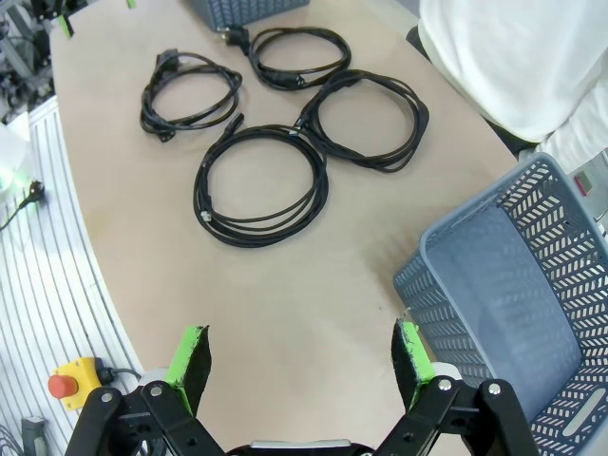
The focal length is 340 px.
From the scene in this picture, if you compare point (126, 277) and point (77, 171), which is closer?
point (126, 277)

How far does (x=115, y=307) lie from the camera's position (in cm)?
37.5

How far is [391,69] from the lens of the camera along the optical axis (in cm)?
50.1

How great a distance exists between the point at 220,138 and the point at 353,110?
0.19 meters

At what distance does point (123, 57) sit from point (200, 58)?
0.17 metres

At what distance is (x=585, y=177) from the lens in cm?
100.7

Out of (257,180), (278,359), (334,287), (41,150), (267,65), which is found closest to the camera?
(278,359)

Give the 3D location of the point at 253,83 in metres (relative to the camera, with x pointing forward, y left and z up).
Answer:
(0.481, 0.078, 0.231)

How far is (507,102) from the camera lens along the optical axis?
433 mm

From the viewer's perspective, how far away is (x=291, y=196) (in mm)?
425

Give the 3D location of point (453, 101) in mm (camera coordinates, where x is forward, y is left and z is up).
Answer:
(486, -239, 215)

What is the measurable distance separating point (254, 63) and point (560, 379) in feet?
2.12

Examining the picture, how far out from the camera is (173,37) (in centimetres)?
51.7

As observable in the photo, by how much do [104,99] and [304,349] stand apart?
1.627 ft

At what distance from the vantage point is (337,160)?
1.453ft

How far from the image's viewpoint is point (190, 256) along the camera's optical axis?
39.8cm

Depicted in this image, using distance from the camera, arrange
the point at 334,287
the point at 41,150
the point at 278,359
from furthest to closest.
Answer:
the point at 41,150 → the point at 334,287 → the point at 278,359

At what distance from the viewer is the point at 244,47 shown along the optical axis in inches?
19.43

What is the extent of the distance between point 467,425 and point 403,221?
347 mm

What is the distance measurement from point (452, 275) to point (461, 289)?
2.1 cm

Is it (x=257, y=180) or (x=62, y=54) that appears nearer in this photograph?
(x=257, y=180)

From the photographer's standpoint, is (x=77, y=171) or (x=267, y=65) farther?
(x=267, y=65)

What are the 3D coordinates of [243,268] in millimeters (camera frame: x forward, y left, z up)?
(396, 71, -38)
